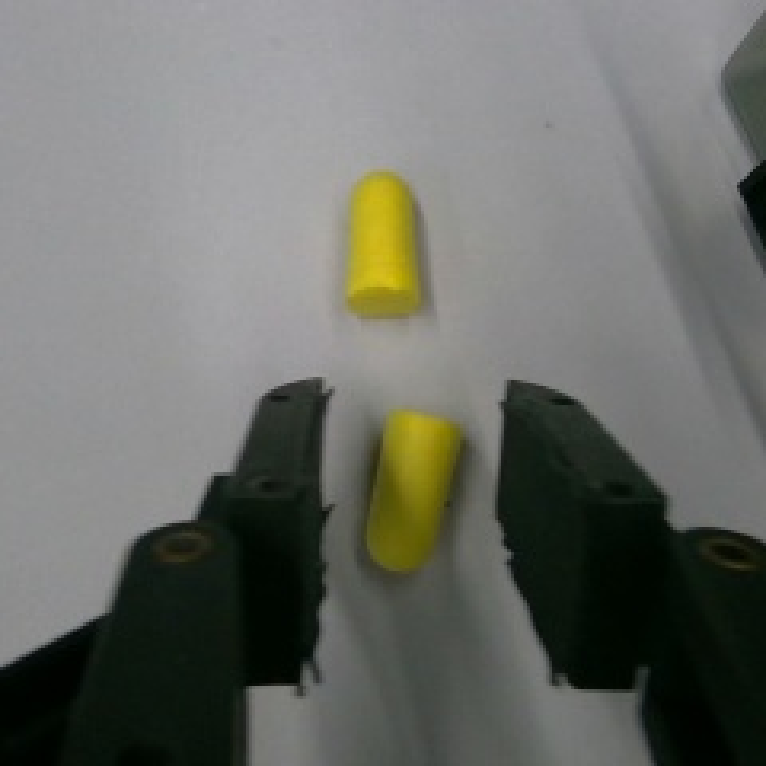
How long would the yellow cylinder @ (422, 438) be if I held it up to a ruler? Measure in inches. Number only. 1.0
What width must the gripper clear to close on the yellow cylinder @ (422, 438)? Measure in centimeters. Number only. 1.1
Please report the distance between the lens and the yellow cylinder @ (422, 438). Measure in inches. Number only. 4.2
